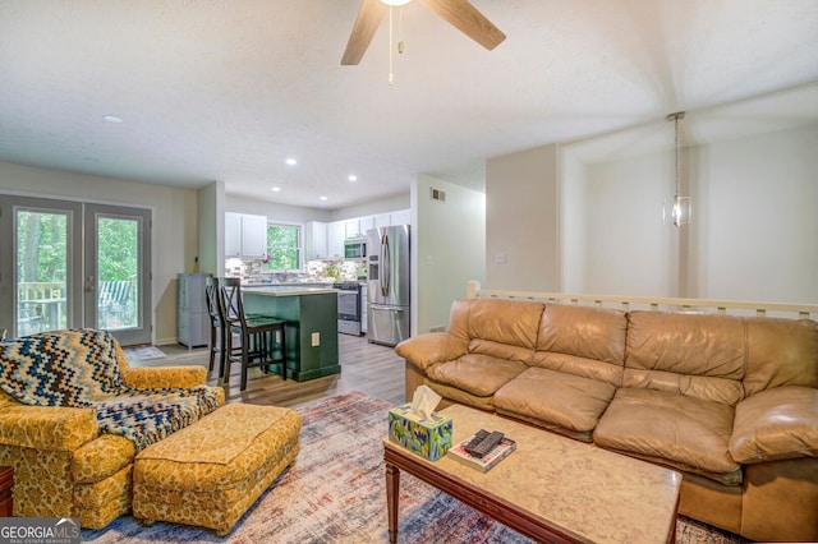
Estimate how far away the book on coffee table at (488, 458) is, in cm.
145.3
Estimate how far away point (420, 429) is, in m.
1.529
